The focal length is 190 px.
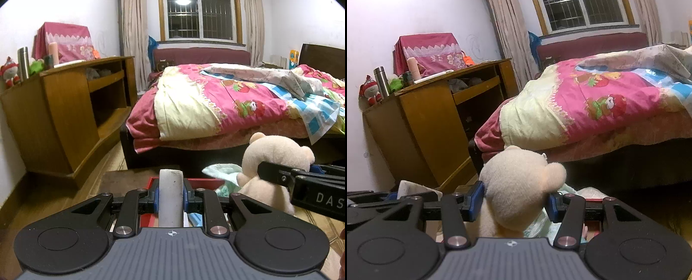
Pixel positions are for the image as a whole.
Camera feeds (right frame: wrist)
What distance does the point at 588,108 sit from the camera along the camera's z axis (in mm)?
432

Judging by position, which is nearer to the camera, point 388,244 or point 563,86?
point 388,244

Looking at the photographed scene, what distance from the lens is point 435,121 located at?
86.5 cm

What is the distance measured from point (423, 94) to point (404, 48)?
0.587m

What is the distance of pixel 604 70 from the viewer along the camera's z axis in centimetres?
70.1

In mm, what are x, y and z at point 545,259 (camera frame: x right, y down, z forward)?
(8, 36, 48)

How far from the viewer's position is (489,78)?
1.429m

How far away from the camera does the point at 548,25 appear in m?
2.563

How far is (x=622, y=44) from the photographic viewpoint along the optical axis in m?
2.060

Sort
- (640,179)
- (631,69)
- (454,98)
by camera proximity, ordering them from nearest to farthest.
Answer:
(640,179), (631,69), (454,98)

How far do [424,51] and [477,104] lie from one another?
2.228 ft

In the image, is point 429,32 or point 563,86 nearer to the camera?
point 563,86

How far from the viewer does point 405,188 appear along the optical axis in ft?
0.562

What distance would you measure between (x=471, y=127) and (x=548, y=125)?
1175mm

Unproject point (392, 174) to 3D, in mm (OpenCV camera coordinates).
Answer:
(-833, 224, 1004)

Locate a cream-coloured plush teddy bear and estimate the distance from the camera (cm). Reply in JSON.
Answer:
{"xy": [520, 189], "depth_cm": 11.3}

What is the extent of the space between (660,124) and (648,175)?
158mm

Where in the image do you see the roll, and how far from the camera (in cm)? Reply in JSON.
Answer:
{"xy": [415, 190], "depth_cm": 17.7}

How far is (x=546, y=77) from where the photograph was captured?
3.272 feet
